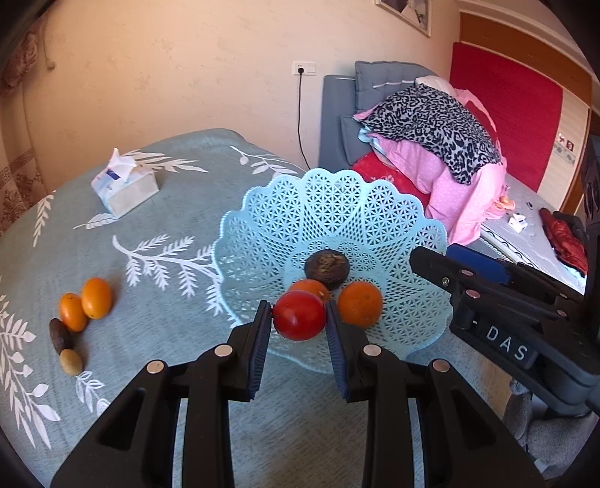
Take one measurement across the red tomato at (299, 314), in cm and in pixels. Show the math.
Actual span ~ 2.5 cm
Edge pixels: (299, 290), (299, 341)
Apparent span = 341 - 290 = 51 px
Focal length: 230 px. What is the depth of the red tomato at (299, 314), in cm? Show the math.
Depth = focal length * actual span / apparent span = 230 * 2.5 / 51 = 11.3 cm
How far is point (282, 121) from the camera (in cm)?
125.6
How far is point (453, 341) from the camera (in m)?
0.163
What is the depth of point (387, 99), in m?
1.206
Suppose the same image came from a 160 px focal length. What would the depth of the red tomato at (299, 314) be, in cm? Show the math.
Depth = focal length * actual span / apparent span = 160 * 2.5 / 51 = 7.8 cm
